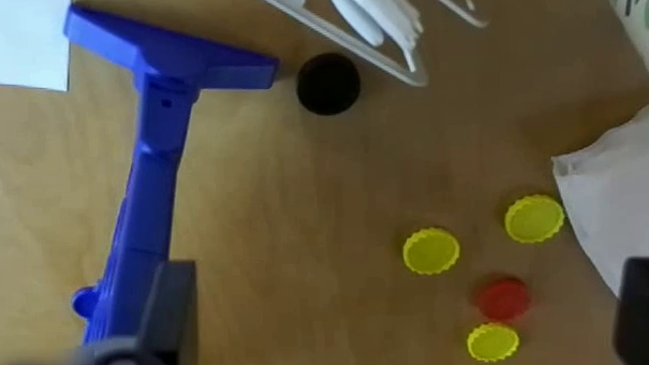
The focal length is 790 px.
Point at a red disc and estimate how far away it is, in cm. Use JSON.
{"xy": [504, 298], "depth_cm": 48.5}
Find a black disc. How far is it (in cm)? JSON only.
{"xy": [328, 85], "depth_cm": 38.5}
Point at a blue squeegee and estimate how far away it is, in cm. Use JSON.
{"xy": [152, 193], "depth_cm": 29.6}
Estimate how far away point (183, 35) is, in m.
0.366
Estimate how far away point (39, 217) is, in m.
0.441
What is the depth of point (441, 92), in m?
0.399
